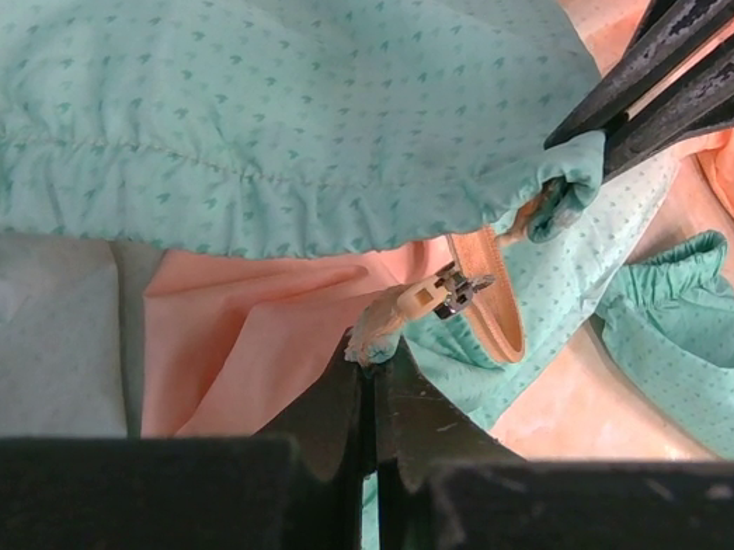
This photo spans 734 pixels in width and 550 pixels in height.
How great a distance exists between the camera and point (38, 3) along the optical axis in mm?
127

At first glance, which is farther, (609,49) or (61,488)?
(609,49)

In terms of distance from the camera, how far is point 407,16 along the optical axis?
0.463 ft

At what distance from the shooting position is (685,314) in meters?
0.297

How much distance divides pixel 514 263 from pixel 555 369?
0.059m

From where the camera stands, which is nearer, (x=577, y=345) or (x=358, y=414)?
(x=358, y=414)

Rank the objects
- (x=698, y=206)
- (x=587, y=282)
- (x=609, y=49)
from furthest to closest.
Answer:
(x=698, y=206)
(x=609, y=49)
(x=587, y=282)

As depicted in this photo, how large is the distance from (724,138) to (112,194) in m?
0.289

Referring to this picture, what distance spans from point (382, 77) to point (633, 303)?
6.73 inches

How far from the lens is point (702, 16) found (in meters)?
0.096

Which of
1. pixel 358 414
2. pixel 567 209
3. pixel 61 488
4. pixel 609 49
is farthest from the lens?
pixel 609 49

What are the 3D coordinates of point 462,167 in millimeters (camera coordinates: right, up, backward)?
(20, 22, -123)

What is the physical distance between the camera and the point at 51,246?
18.5cm

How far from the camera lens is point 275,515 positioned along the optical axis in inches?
1.26

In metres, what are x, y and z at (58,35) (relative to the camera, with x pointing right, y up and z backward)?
(-0.065, 0.050, -0.126)

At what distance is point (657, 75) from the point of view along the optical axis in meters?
0.101

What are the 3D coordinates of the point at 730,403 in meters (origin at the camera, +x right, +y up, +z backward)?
(0.156, -0.055, -0.257)

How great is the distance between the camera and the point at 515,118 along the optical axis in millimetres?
130

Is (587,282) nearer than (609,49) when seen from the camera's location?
Yes

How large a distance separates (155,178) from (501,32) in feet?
0.279

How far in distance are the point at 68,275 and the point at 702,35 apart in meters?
0.178

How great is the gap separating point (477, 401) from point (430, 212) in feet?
0.466

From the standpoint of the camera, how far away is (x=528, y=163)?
11.2 centimetres
